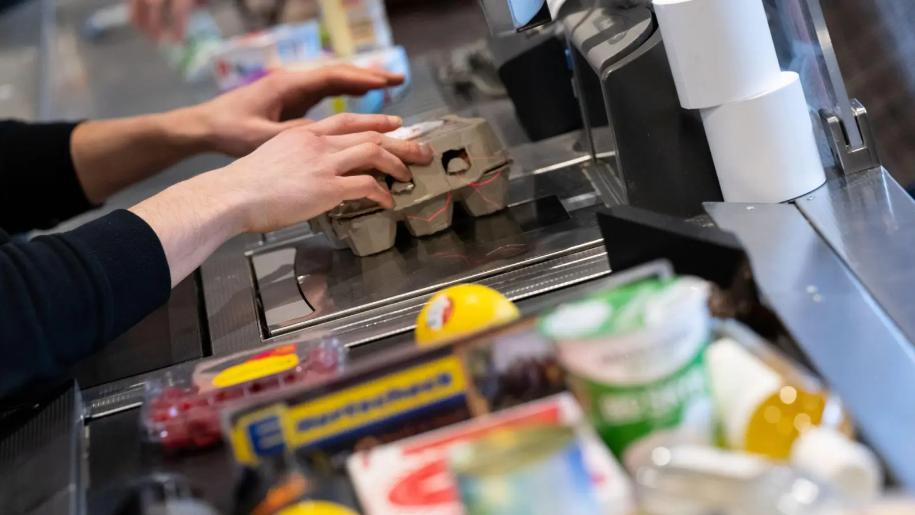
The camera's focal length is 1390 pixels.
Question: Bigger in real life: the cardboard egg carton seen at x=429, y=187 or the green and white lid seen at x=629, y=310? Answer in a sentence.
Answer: The cardboard egg carton is the larger one.

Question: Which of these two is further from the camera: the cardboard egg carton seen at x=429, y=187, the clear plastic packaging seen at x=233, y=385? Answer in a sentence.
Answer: My answer is the cardboard egg carton.

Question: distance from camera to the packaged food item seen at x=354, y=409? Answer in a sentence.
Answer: That's 30.4 inches.

